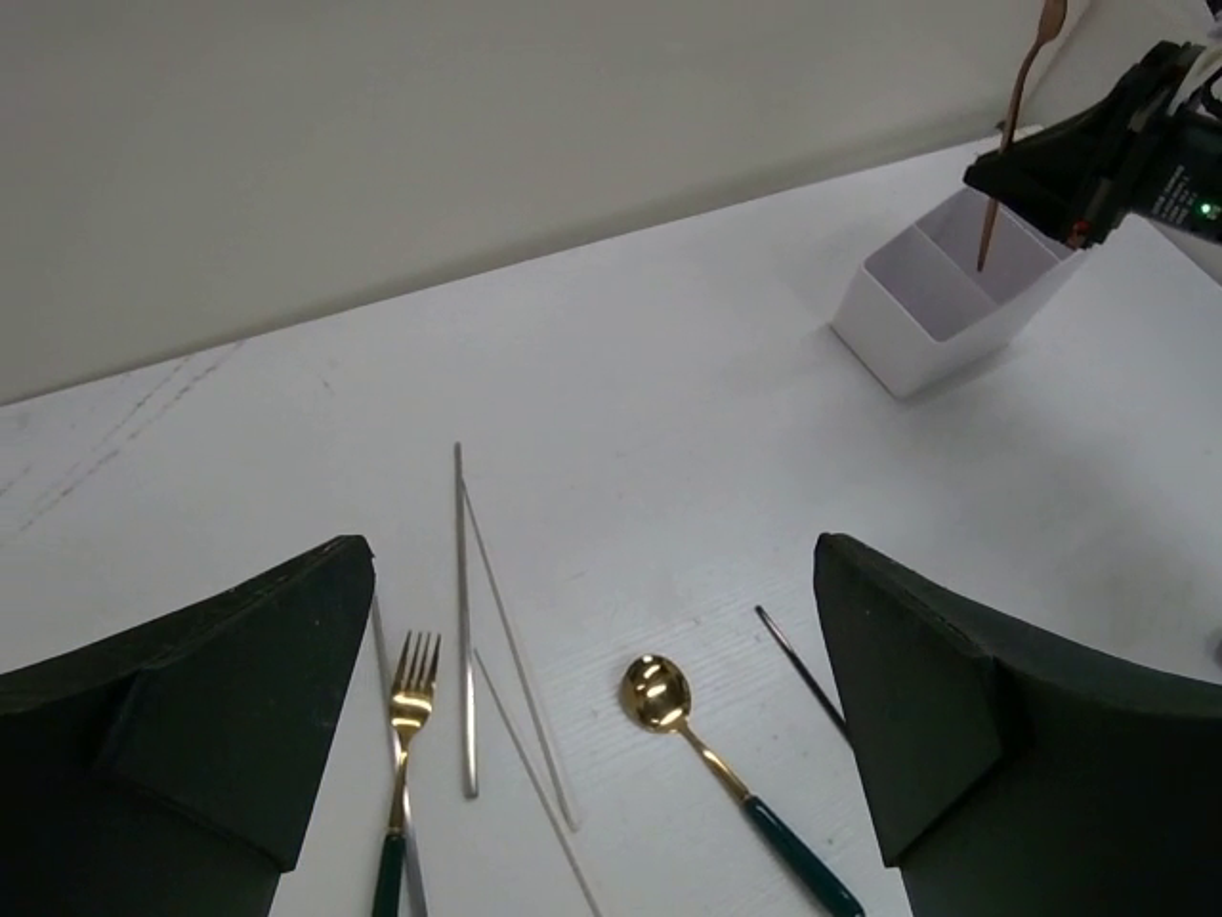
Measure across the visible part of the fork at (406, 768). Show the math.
Real size ≈ 13.2 cm
Endpoints: (401, 875), (413, 634)
Size in the image = √((413 - 401)² + (875 - 634)²) = 241 px
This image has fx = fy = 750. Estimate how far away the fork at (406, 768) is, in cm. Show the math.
Depth = focal length × real size / size in the image = 750 × 13.2 / 241 = 41.1 cm
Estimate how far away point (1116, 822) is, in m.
0.061
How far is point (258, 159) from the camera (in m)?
0.455
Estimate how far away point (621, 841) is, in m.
0.416
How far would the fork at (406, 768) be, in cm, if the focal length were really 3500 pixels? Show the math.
Depth = focal length × real size / size in the image = 3500 × 13.2 / 241 = 191.7 cm
